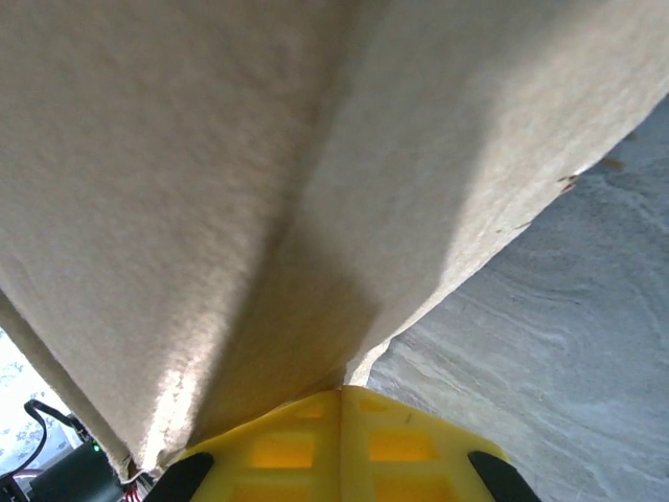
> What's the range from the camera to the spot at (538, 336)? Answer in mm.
Around 68 millimeters
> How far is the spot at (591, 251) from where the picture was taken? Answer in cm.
Around 5.8 centimeters
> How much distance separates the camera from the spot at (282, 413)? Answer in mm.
Around 77 millimeters
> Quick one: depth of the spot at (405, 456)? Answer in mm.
Around 73 millimeters
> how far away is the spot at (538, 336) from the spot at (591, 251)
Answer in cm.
Around 1.8 centimeters
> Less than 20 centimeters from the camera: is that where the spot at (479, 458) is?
Yes
